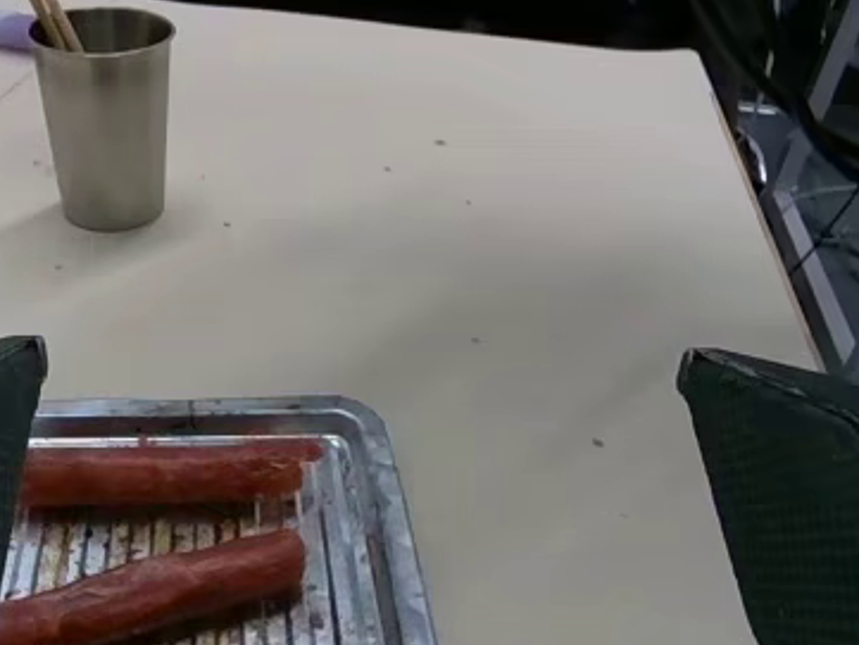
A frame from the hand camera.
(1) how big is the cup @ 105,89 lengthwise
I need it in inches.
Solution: Approximately 4.0 in
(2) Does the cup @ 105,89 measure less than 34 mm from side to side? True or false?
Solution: False
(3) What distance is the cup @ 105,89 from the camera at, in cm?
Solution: Approximately 38.6 cm
